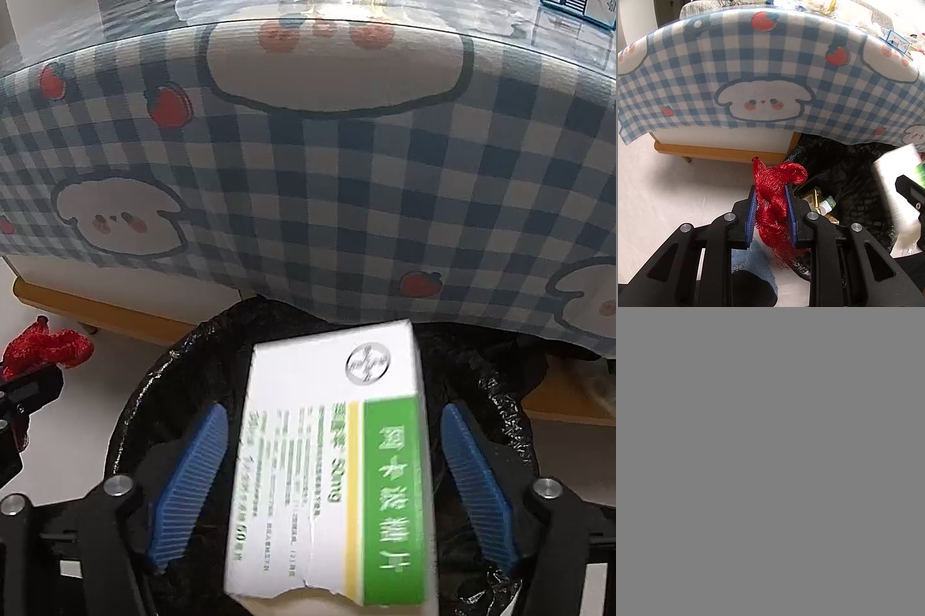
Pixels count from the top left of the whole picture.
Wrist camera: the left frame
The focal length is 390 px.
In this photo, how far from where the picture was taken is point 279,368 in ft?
0.40

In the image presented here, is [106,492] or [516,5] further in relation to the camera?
[516,5]

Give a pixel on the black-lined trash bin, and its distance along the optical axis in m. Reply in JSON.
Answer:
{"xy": [148, 403], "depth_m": 0.258}

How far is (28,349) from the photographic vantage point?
163 millimetres

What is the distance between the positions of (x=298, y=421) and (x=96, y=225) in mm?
224

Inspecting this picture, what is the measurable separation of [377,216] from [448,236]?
1.42 inches

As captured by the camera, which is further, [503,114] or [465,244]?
[465,244]

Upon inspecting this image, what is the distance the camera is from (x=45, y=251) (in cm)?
30.2

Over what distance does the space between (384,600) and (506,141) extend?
157 mm

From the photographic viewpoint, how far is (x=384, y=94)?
0.13 meters

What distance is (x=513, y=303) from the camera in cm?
20.7

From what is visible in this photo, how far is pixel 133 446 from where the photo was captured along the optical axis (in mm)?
243

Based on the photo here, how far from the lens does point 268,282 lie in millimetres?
247

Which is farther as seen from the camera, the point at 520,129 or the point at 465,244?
the point at 465,244

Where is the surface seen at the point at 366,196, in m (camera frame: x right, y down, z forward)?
(0.026, -0.051, 0.173)

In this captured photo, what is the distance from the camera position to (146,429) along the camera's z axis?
10.12 inches

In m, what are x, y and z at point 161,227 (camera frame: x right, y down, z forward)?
(-0.093, -0.050, 0.233)

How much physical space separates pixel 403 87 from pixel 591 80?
0.240ft
